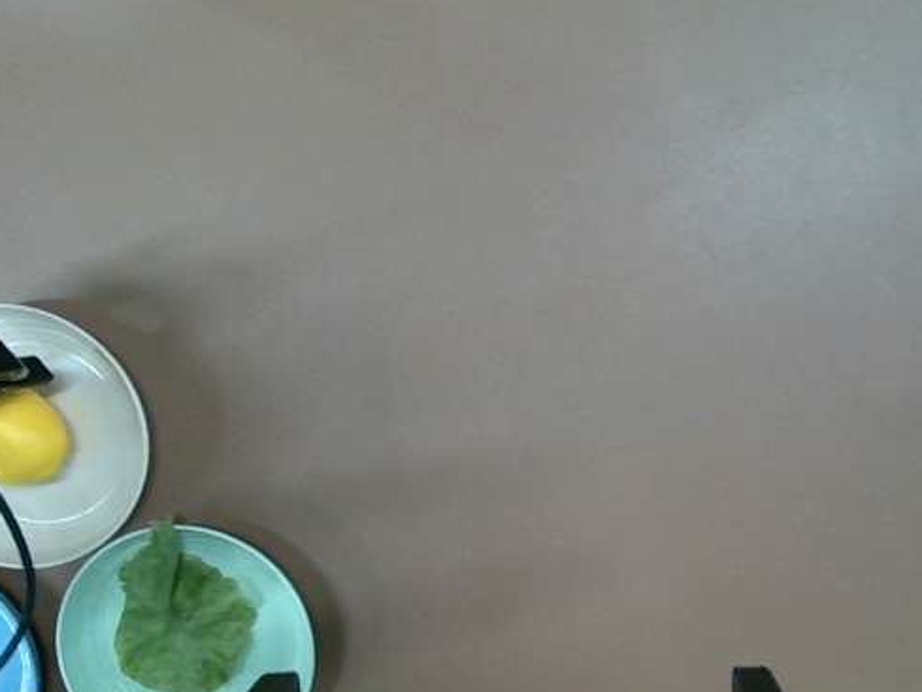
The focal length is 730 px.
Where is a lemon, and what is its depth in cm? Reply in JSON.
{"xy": [17, 438], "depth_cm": 50.8}
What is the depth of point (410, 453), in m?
0.56
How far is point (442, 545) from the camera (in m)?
0.56
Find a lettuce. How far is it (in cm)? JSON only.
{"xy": [183, 632], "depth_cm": 56.2}
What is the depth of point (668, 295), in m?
0.54
